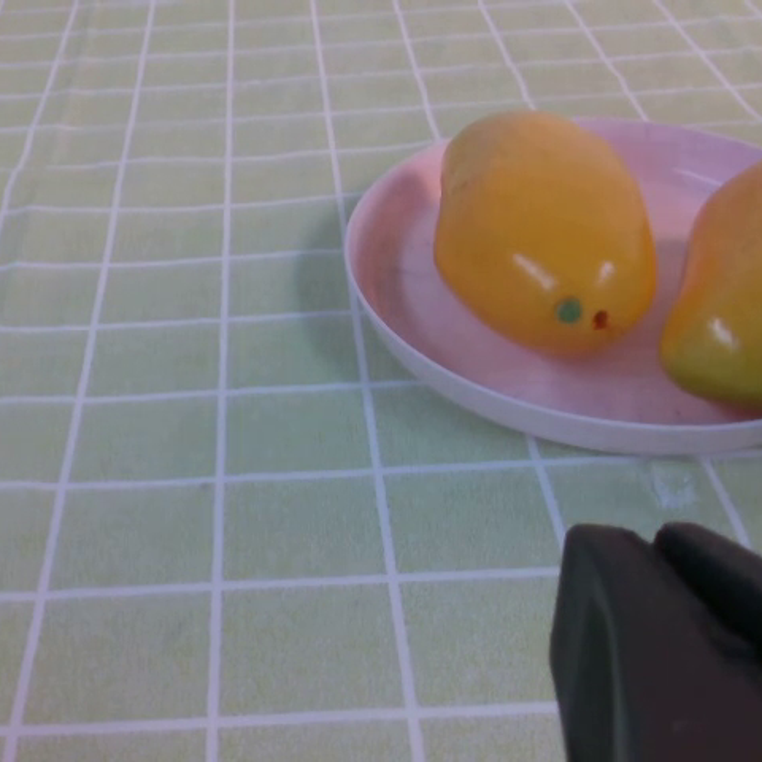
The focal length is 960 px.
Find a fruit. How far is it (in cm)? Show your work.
Position in the image: (545, 246)
Edges: (438, 221), (652, 244)
Size in pixels = sqrt((652 - 438)^2 + (244 - 221)^2) = 215 px
True size ≈ 6.7 cm
Depth = focal length * true size / size in pixels = 960 * 6.7 / 215 = 29.9 cm
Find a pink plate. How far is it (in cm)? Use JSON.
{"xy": [615, 404], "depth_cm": 30.8}
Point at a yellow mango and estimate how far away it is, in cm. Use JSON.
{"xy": [721, 348], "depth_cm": 27.5}
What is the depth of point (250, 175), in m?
0.44
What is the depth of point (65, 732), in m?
0.24
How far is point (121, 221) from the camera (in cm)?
41.4
